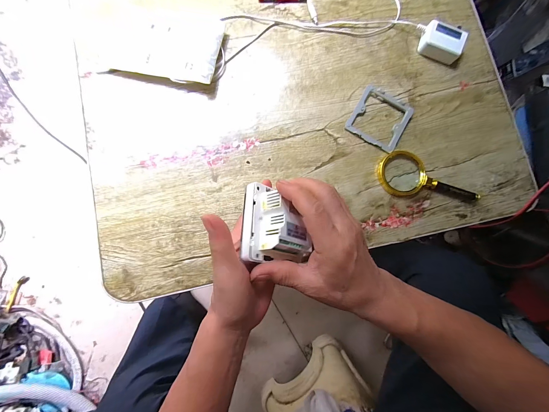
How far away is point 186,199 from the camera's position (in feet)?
1.16

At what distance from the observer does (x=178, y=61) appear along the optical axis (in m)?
0.36

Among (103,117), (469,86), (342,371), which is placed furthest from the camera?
(342,371)

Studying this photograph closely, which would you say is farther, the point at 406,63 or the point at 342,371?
the point at 342,371

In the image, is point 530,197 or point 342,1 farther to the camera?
point 342,1

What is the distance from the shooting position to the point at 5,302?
0.73 meters

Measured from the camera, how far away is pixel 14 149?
2.619ft

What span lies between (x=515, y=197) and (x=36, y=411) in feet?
4.01

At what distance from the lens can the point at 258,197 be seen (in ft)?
0.86

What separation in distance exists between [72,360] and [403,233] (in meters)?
0.96

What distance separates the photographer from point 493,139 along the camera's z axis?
0.39 m

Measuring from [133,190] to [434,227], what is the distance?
17.63 inches

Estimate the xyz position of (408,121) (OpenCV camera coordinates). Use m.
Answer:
(0.214, -0.135, 0.389)

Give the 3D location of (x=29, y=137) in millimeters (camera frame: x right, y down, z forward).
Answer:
(-823, -228, 820)

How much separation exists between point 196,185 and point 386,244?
293 mm

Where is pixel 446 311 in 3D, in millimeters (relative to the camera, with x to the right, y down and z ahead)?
(194, 118, 275)

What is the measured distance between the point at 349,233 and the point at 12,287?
102.9 centimetres

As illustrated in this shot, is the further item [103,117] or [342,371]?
[342,371]

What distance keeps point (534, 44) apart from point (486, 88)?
1.282ft

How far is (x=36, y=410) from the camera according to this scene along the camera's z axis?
0.68 metres

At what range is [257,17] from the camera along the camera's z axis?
40.1 centimetres

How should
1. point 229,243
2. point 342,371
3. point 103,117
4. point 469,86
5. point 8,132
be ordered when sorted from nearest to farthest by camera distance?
point 229,243 → point 103,117 → point 469,86 → point 342,371 → point 8,132

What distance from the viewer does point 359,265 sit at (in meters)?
0.24
